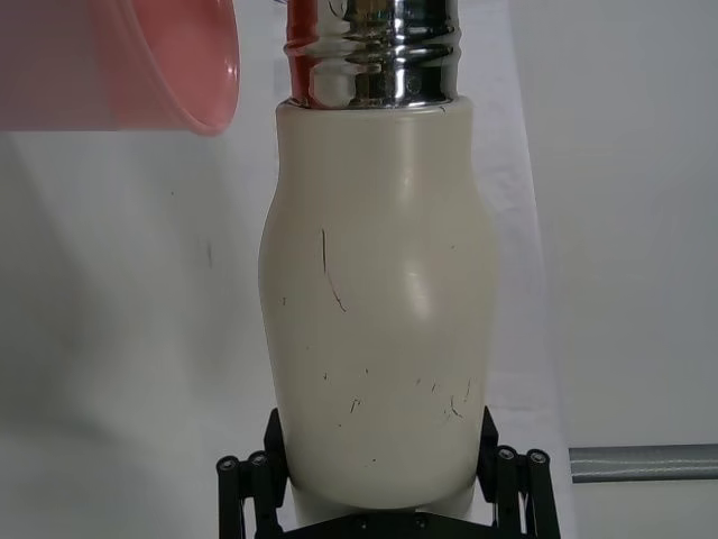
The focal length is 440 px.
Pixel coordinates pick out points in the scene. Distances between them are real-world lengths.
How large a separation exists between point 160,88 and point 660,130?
2.326ft

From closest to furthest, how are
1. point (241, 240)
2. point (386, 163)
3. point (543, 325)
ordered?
point (386, 163) → point (241, 240) → point (543, 325)

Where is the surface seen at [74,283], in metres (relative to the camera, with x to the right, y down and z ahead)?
(-0.115, 0.003, 0.174)

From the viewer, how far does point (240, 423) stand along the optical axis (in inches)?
13.62

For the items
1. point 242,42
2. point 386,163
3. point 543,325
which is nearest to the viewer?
point 386,163

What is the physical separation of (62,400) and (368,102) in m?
0.16

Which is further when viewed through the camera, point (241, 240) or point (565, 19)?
point (565, 19)

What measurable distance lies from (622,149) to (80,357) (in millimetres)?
676

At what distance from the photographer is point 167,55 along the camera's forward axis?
129 mm

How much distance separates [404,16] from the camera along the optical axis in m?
0.09

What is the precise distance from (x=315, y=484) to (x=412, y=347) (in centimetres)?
6.3

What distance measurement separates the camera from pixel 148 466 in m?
0.22

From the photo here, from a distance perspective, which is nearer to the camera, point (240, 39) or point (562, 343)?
point (240, 39)

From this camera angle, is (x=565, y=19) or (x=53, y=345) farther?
(x=565, y=19)

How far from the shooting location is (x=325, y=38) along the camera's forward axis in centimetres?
9.2

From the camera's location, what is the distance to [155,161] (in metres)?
0.24

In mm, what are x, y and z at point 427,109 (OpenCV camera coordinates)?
(14, -36, 95)

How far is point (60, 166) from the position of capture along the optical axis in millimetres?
170

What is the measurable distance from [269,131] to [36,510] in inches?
16.06

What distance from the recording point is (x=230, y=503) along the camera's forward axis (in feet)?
0.44

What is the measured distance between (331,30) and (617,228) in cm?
65.0

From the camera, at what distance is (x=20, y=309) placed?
14.8 centimetres

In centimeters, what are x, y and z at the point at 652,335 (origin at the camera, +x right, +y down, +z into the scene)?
(42.6, 8.6, 64.3)
